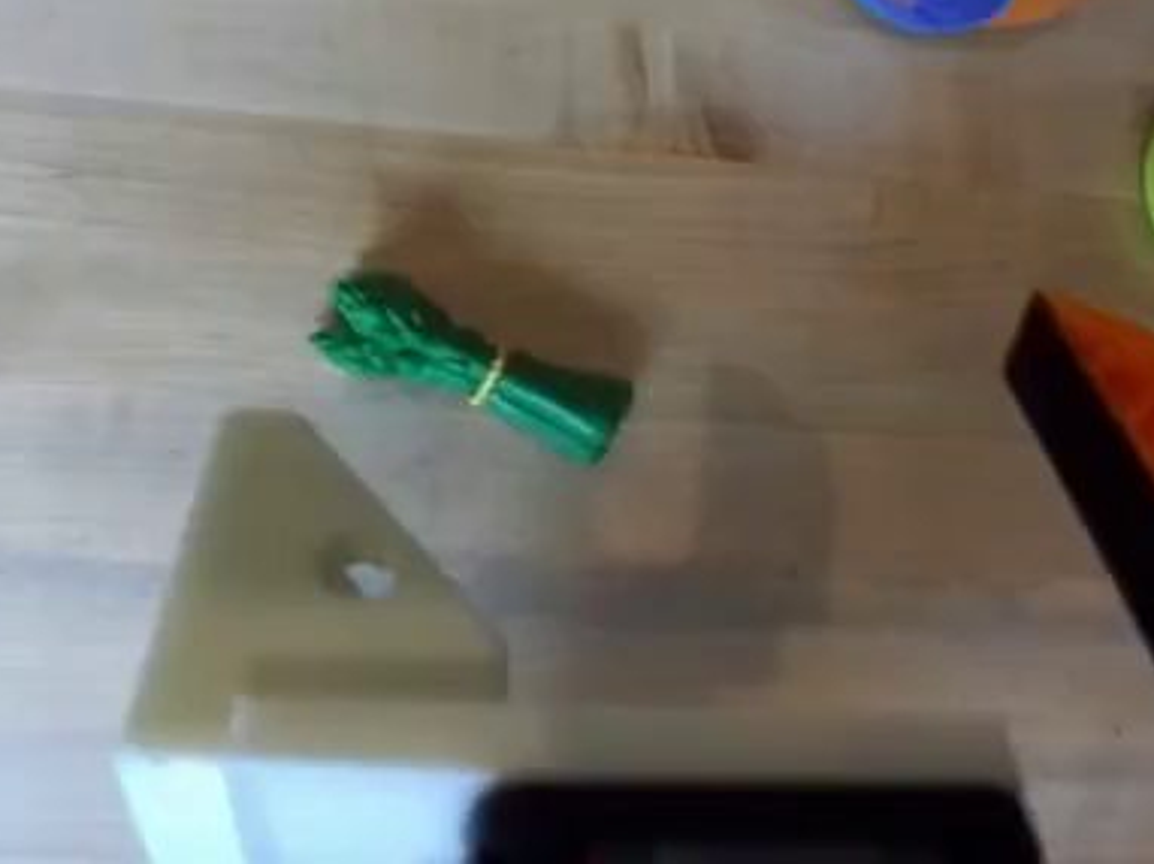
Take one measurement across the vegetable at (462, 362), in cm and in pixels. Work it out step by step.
Physical size ~ 9.4 cm
Edge pixels: (331, 305), (616, 430)
Apparent size = sqrt((616 - 331)**2 + (430 - 305)**2) = 311 px
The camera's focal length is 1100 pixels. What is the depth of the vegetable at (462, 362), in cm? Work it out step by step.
Depth = focal length * physical size / apparent size = 1100 * 9.4 / 311 = 33.2 cm
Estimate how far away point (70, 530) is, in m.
0.327
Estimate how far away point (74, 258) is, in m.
0.340
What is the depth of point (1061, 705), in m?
0.371
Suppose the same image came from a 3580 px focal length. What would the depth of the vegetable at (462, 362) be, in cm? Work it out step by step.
Depth = focal length * physical size / apparent size = 3580 * 9.4 / 311 = 108.2 cm
